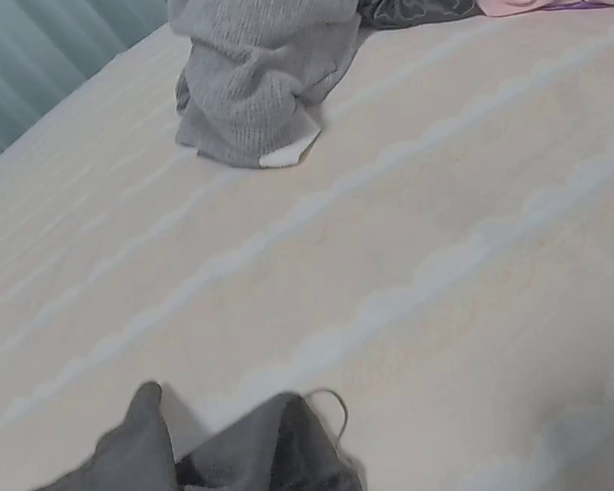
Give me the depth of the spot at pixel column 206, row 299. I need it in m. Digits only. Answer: 0.198
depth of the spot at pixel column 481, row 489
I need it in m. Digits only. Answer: 0.104
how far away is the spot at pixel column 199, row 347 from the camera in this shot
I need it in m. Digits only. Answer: 0.178
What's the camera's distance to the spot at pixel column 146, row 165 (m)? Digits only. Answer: 0.346
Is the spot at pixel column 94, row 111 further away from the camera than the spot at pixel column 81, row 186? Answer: Yes
